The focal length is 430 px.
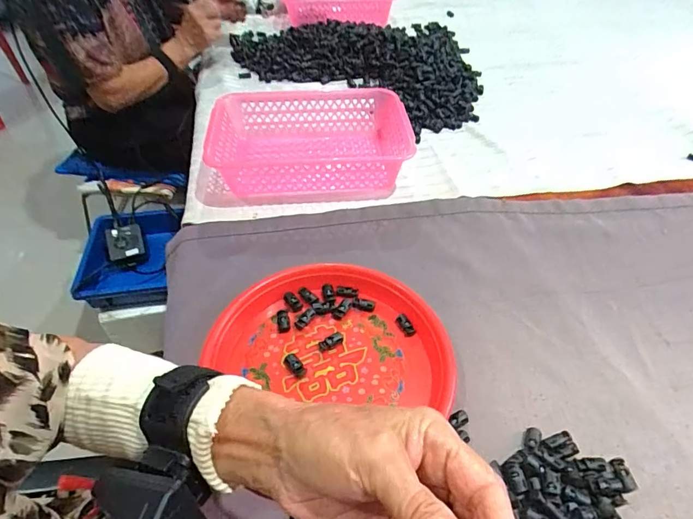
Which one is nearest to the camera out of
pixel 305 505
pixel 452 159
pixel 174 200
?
pixel 305 505

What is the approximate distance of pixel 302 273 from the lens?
1.744 feet

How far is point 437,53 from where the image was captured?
964 millimetres

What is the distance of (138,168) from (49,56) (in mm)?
283

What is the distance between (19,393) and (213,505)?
193mm

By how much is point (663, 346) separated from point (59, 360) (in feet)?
1.97

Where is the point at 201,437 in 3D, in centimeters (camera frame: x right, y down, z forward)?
(-7.8, 9.6, 23.2)

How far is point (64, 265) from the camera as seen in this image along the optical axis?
1.39 metres

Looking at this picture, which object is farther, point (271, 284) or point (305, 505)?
point (271, 284)

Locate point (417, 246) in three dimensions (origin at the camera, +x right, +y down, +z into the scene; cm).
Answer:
(10.0, -1.8, 60.2)

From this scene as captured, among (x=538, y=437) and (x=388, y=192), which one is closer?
(x=538, y=437)

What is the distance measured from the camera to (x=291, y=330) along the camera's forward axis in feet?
1.63

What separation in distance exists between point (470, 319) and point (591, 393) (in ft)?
0.48

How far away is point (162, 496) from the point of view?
22.2cm

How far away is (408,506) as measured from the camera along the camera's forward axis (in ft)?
0.57

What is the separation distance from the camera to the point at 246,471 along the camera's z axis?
0.758 feet

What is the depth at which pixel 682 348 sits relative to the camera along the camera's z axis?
49.7cm

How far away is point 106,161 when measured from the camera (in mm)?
1058

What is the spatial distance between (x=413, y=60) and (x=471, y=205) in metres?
0.43

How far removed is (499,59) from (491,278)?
28.59 inches

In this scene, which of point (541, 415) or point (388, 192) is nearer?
point (541, 415)

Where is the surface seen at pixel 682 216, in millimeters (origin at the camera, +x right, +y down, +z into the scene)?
(512, -65, 655)

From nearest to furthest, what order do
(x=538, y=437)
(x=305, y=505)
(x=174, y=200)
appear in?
(x=305, y=505) → (x=538, y=437) → (x=174, y=200)
